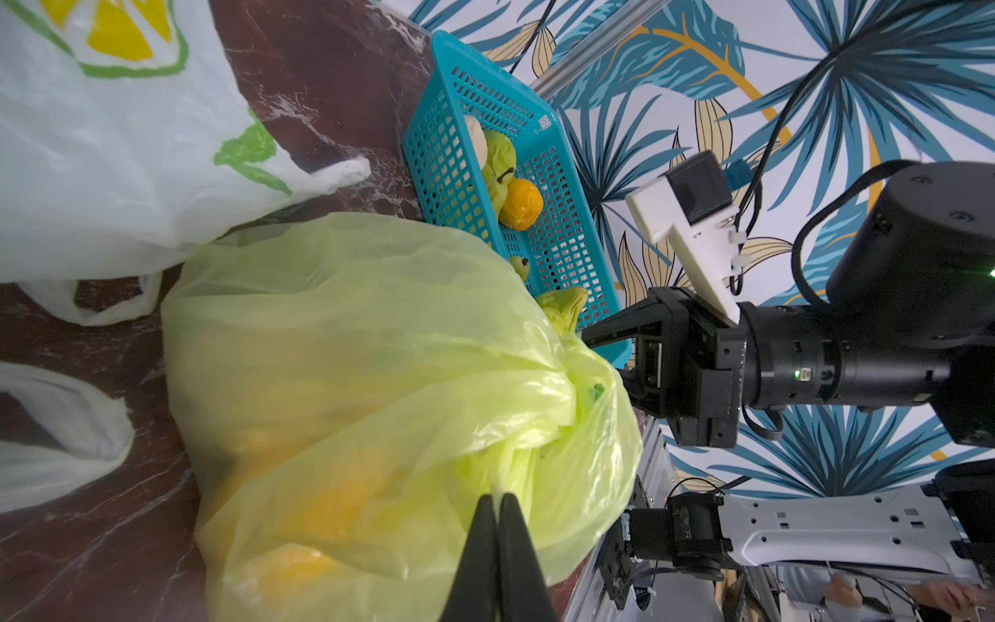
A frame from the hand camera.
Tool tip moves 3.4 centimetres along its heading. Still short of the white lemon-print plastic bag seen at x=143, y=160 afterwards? yes
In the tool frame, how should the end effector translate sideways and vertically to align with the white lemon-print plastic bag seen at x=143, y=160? 5.4 inches left, 3.0 inches up
